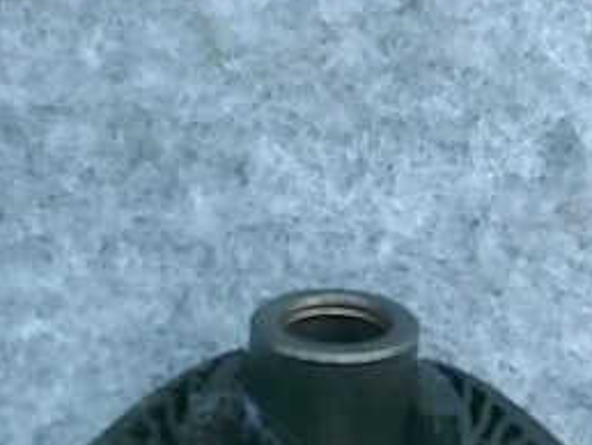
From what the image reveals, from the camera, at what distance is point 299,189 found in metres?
0.133

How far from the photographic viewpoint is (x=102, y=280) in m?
0.135

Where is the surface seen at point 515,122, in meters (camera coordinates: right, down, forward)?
(0.028, -0.013, 0.130)

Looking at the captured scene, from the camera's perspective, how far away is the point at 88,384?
134 millimetres

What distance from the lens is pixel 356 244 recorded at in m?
0.131

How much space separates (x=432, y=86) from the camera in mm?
132

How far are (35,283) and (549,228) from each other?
65 millimetres

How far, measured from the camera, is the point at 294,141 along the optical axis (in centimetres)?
13.4

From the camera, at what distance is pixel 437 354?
0.128m

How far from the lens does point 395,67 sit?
0.437 feet

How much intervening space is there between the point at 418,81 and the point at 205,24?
2.9cm

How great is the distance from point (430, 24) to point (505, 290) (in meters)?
0.036

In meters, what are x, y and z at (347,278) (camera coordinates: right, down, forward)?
(0.006, 0.007, 0.131)

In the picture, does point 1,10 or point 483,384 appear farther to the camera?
point 1,10

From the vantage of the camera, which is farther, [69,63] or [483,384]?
[69,63]

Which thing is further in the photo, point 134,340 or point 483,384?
point 134,340

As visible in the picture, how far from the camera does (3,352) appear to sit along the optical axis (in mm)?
136

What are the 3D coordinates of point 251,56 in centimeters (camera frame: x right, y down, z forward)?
(-0.6, -2.2, 13.6)

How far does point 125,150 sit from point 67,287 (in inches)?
0.73
